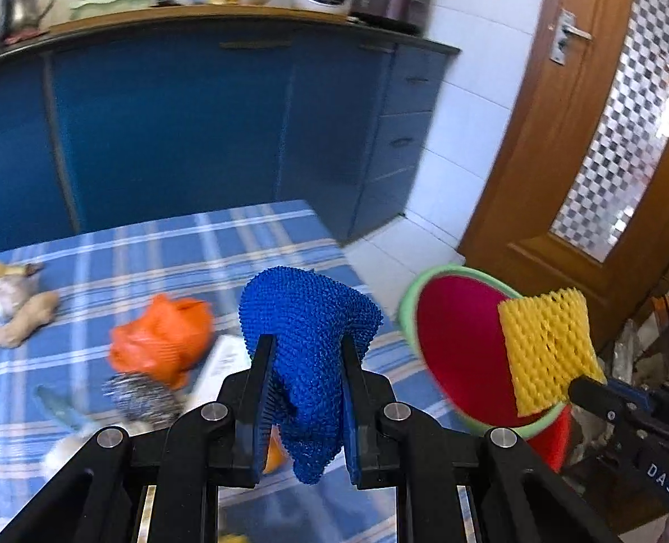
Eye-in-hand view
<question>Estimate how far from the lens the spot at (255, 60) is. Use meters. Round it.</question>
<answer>0.55</answer>
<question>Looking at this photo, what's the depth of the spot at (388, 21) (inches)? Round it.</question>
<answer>37</answer>
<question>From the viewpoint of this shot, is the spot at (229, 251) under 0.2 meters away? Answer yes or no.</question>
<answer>no</answer>
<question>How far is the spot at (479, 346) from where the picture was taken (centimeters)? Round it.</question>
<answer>52</answer>
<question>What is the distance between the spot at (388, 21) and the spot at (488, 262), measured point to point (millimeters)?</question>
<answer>944</answer>
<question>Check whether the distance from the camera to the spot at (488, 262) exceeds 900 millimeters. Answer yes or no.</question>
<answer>yes</answer>
